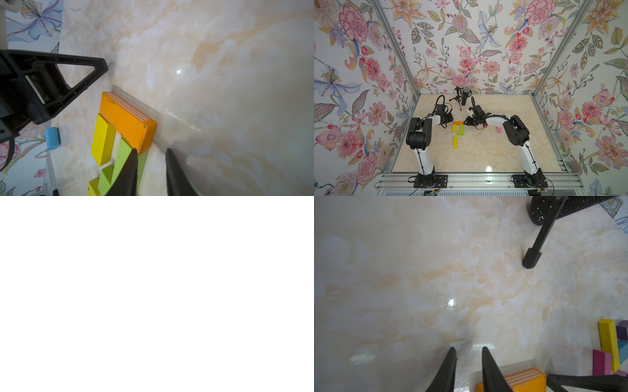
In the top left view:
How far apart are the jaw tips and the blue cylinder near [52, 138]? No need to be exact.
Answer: 39 centimeters
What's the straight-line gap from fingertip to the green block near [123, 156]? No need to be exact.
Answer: 3 centimeters
